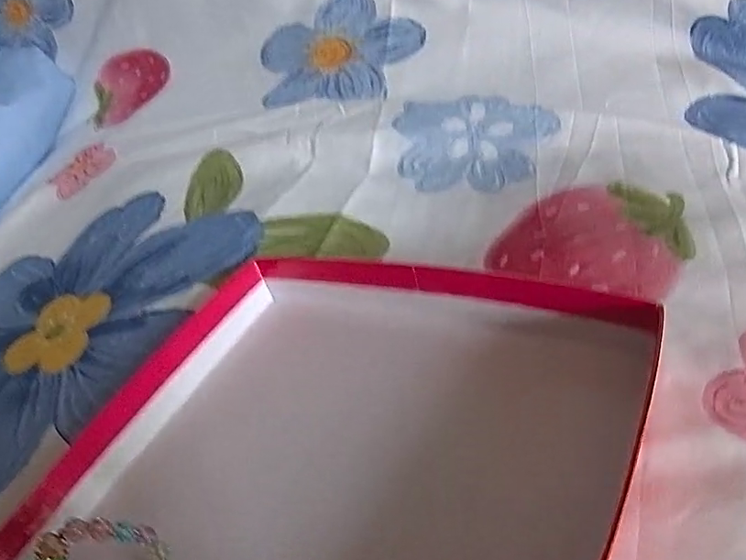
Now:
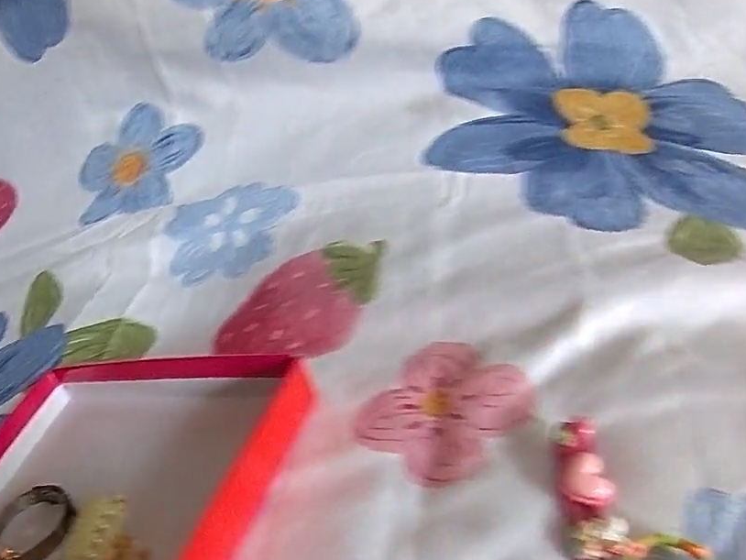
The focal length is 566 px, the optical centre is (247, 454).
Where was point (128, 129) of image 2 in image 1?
[331, 12]
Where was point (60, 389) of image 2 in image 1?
[263, 285]
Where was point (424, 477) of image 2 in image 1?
out of view
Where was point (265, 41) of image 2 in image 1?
out of view
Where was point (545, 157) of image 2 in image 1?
out of view
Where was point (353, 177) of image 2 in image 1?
[617, 117]
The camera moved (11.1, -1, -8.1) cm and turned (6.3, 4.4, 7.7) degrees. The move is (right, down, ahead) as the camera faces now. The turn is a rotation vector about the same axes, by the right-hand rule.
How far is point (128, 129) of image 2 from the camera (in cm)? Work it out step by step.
Match in image 1: (331, 12)
Lens distortion: too large to triangulate
Estimated depth ≈ 48.3 cm
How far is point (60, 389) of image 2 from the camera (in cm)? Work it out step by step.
Match in image 1: (263, 285)
Lens distortion: too large to triangulate
Estimated depth ≈ 38.9 cm
